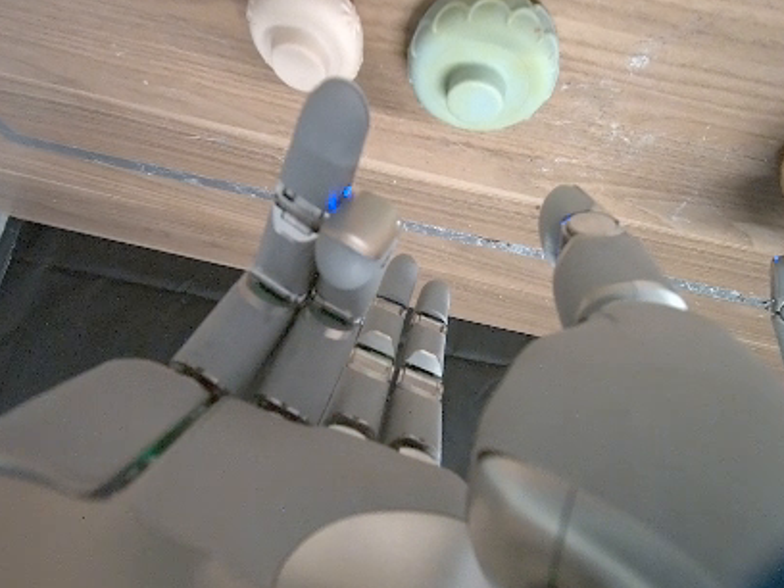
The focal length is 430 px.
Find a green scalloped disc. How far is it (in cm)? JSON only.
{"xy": [485, 52], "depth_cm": 16.5}
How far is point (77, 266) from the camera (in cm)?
60.0
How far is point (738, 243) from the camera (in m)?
0.287
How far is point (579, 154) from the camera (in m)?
0.238
